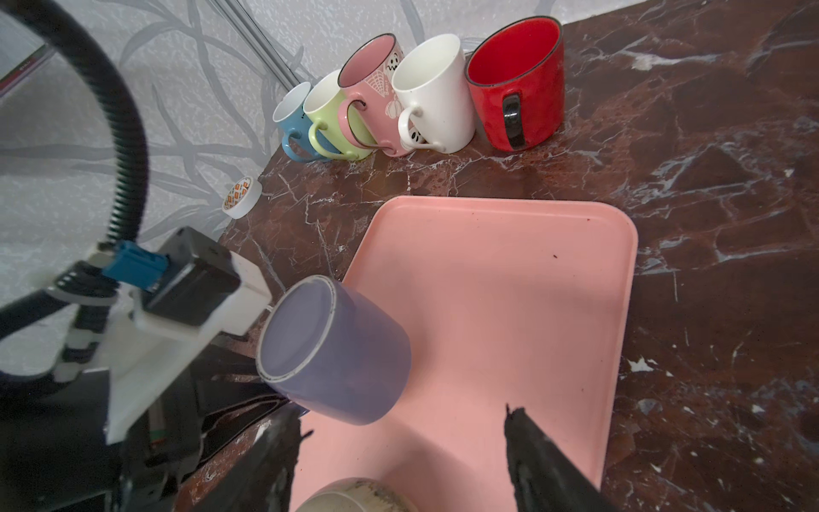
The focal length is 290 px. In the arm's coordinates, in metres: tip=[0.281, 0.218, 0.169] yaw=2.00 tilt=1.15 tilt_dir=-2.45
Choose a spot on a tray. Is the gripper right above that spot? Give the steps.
Tray: at (501, 280)
Where the gripper would land: (503, 449)
Gap right in the image ≈ 0.025 m
Gap up in the image ≈ 0.124 m
Image right, in the arm's axes = (cos(yaw), sin(yaw)) = (cos(2.00), sin(2.00)) = (-0.416, 0.909)
Image up, in the arm's axes = (-sin(yaw), cos(yaw)) = (-0.909, -0.416)
Move = gap right × image right + gap up × image up = 0.025 × (-0.416, 0.909) + 0.124 × (-0.909, -0.416) = (-0.123, -0.029) m
New position = tip + move = (0.281, 0.218) + (-0.123, -0.029) = (0.158, 0.189) m
Distance to move = √((-0.123)² + (-0.029)²) = 0.126 m
Lined up (within 0.02 m)? 0.126 ≥ 0.02, so no
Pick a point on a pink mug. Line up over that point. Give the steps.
Pink mug: at (376, 105)
Where the gripper would land: (503, 449)
Gap right in the image ≈ -0.064 m
Gap up in the image ≈ 0.337 m
Image right, in the arm's axes = (cos(yaw), sin(yaw)) = (cos(2.00), sin(2.00)) = (-0.416, 0.909)
Image up, in the arm's axes = (-sin(yaw), cos(yaw)) = (-0.909, -0.416)
Move = gap right × image right + gap up × image up = -0.064 × (-0.416, 0.909) + 0.337 × (-0.909, -0.416) = (-0.280, -0.198) m
New position = tip + move = (0.281, 0.218) + (-0.280, -0.198) = (0.001, 0.020) m
Distance to move = √((-0.280)² + (-0.198)²) = 0.343 m
Lined up before the move (within 0.02 m)? 0.343 ≥ 0.02, so no
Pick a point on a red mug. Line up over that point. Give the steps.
Red mug: at (516, 62)
Where the gripper would land: (503, 449)
Gap right in the image ≈ 0.096 m
Gap up in the image ≈ 0.330 m
Image right, in the arm's axes = (cos(yaw), sin(yaw)) = (cos(2.00), sin(2.00)) = (-0.416, 0.909)
Image up, in the arm's axes = (-sin(yaw), cos(yaw)) = (-0.909, -0.416)
Move = gap right × image right + gap up × image up = 0.096 × (-0.416, 0.909) + 0.330 × (-0.909, -0.416) = (-0.340, -0.050) m
New position = tip + move = (0.281, 0.218) + (-0.340, -0.050) = (-0.059, 0.168) m
Distance to move = √((-0.340)² + (-0.050)²) = 0.344 m
Lined up before the move (within 0.02 m)? 0.344 ≥ 0.02, so no
